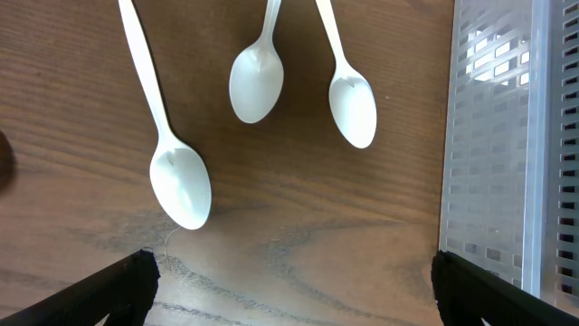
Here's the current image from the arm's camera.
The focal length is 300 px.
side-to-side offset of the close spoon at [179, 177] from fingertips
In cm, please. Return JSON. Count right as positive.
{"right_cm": -7.6}

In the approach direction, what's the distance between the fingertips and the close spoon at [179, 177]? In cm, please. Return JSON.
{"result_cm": 10.3}

